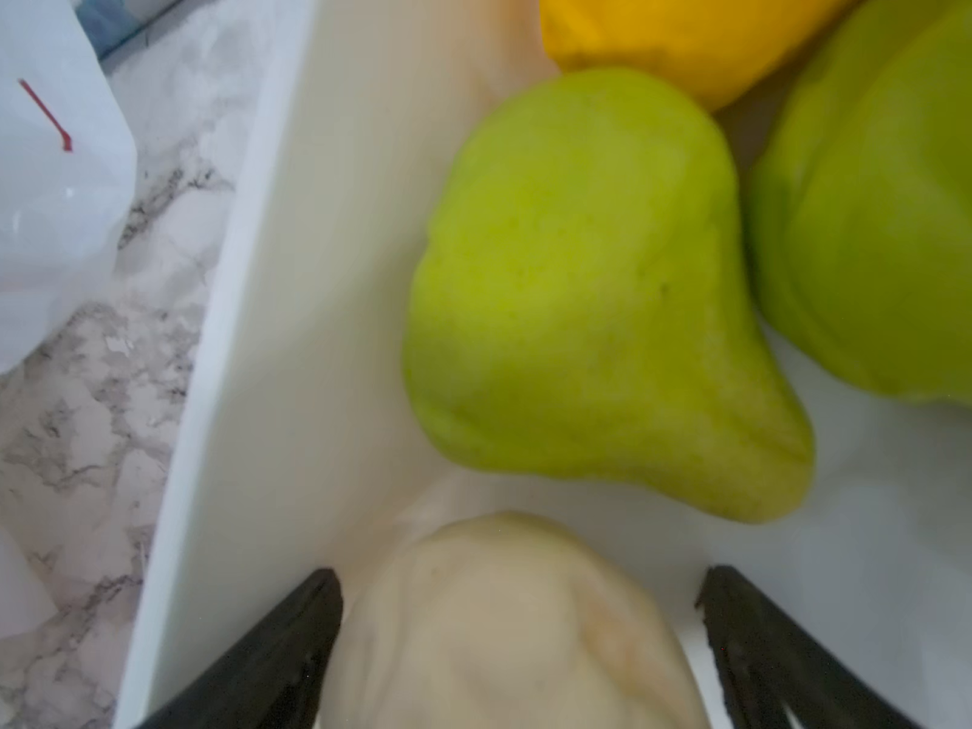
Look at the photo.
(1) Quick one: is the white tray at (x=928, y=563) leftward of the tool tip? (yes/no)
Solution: No
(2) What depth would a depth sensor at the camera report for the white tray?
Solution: About 3 in from the camera.
